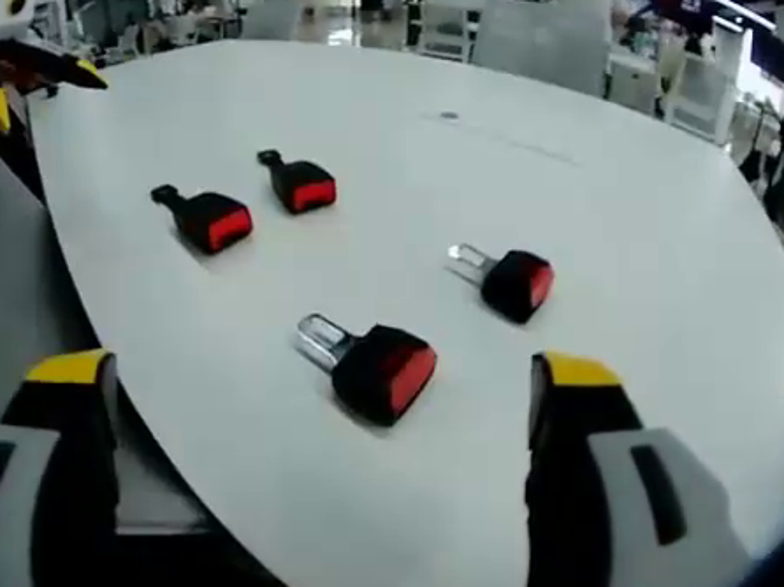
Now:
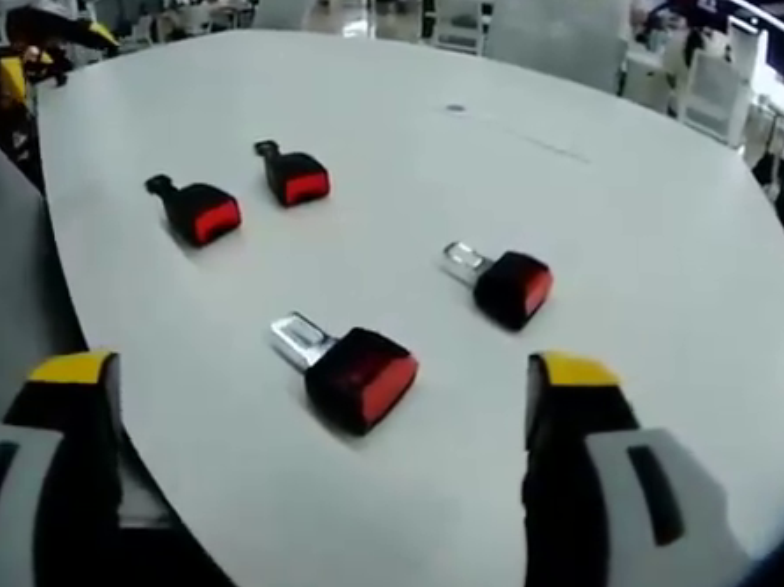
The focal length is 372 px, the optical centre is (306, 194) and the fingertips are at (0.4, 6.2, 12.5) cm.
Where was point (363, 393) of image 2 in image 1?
[391, 385]
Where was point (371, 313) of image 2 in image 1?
[386, 313]
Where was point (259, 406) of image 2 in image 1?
[286, 405]
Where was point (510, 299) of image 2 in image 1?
[516, 295]
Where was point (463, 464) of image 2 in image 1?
[484, 449]
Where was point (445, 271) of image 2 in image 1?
[451, 271]
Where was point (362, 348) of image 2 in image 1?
[386, 344]
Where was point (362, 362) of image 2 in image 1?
[387, 357]
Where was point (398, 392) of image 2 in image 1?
[420, 384]
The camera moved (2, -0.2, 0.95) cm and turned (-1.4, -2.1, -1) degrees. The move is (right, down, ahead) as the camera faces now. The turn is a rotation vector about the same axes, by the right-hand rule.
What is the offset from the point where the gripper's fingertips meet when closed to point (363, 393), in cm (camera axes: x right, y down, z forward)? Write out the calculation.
Match in image 1: (391, 385)
Lens distortion: too large to triangulate
Estimated depth ≈ 16.3 cm
Right of the camera ≈ 2.8 cm
Down from the camera ≈ 9.8 cm
Offset = (right, down, depth) - fingertips = (2.8, 9.8, 16.3) - (0.4, 6.2, 12.5) = (2.4, 3.6, 3.8) cm
Between the fingers? no
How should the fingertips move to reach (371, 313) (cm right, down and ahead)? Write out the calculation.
Match in image 1: (386, 313)
Lens distortion: small
Without the rotation = (386, 313) rotated by (1.4, 2.1, 1) degrees = (398, 306)
Shift in x = 398 - 371 = 27 px
Pixels from centre = 398 - 306 = 92 px
Depth = (focal length * move right - pixels from centre * move ahead) / shift = (372 * 2 - 92 * 0.95) / 27 = (744 - 87.4) / 27 = 656.6 / 27 = 24.3 cm
Right of the camera ≈ 4.5 cm
Down from the camera ≈ 8.2 cm
Offset = (right, down, depth) - fingertips = (4.5, 8.2, 24.3) - (0.4, 6.2, 12.5) = (4.1, 2.0, 11.8) cm
Between the fingers? no
